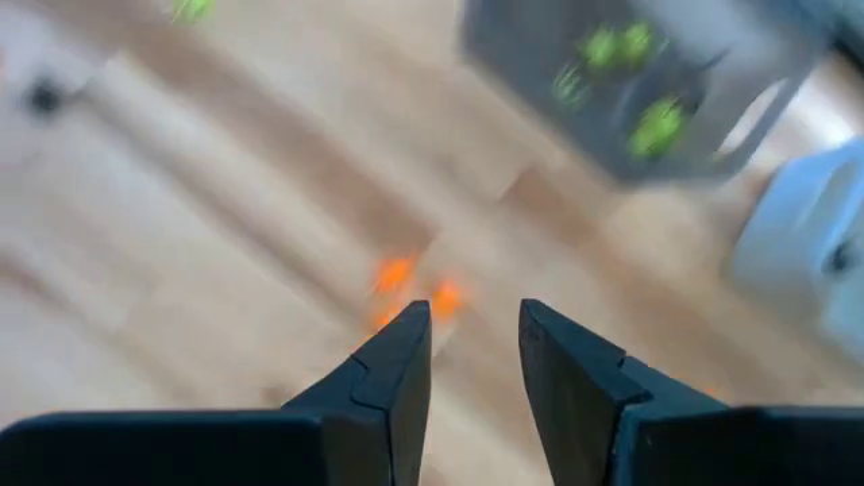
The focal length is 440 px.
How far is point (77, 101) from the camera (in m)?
0.268
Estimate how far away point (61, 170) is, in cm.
26.4
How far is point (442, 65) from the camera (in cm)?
30.6
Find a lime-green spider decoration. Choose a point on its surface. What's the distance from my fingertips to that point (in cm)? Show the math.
Where the fingertips would meet: at (481, 317), depth ≈ 10.9 cm
Lime-green spider decoration: at (655, 135), depth ≈ 32.2 cm
Forward = object depth - fingertip depth = 32.2 - 10.9 = 21.3 cm
Right of the fingertips ≈ 15.0 cm
Down from the fingertips ≈ -9.8 cm
Distance = √(forward² + right² + down²) = √(21.3² + 15.0² + (-9.8)²) = 27.8 cm
